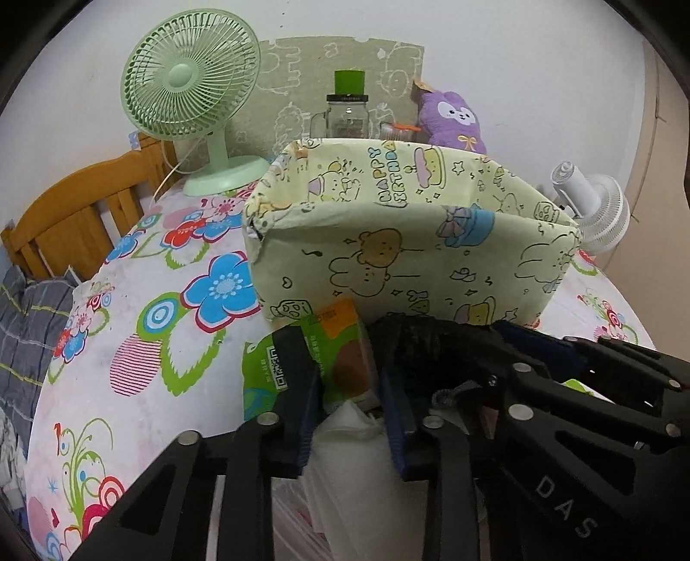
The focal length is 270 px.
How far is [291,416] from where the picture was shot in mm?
80

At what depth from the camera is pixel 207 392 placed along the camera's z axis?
147mm

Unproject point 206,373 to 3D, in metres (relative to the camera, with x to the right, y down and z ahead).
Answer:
(-0.096, 0.048, 0.157)

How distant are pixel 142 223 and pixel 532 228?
48.1 cm

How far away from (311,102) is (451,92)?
0.32 m

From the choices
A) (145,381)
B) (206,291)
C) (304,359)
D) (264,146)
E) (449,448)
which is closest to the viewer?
(449,448)

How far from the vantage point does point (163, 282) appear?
220 mm

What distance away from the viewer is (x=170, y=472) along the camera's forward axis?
0.160 ft

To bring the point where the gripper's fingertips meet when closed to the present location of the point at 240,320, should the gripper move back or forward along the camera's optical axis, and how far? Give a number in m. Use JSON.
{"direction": "forward", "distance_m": 0.059}

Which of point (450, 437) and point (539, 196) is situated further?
point (539, 196)

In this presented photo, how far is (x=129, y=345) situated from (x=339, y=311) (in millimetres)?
186

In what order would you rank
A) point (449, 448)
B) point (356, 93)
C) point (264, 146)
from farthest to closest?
point (264, 146) > point (356, 93) > point (449, 448)

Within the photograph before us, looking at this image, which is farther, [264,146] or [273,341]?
[264,146]

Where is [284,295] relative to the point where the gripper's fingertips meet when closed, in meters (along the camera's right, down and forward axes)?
(-0.032, -0.038, 0.001)

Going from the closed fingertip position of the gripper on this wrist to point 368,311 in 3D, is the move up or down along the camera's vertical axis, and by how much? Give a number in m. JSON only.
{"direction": "up", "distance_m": 0.029}

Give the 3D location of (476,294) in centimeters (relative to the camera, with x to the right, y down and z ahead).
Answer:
(7.6, -0.5, 14.4)

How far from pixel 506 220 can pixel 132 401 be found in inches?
10.12

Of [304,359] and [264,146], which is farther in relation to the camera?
[264,146]

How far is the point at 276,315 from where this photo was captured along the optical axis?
0.479 ft

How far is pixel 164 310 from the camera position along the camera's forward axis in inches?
7.68

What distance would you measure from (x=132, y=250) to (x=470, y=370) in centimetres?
39.1

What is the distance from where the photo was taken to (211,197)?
0.36 meters

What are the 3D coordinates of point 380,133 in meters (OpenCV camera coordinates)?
(0.069, -0.356, 0.476)

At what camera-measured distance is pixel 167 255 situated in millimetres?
252

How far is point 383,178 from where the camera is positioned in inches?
9.11

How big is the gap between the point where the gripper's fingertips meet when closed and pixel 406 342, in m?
0.03

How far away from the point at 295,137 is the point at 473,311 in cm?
53.6
